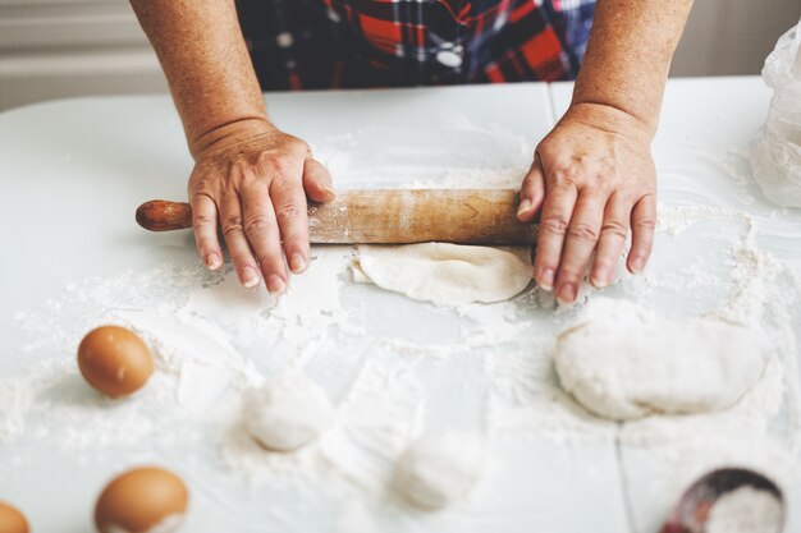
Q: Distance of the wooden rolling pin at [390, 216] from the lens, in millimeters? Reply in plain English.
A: The z-distance from the camera to the wooden rolling pin at [390, 216] is 1012 millimeters.
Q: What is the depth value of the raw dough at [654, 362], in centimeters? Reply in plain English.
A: The distance between the lens and the raw dough at [654, 362] is 86.0 centimeters.
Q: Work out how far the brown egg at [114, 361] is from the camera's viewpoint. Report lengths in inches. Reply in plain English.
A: The brown egg at [114, 361] appears at a camera distance of 34.4 inches.
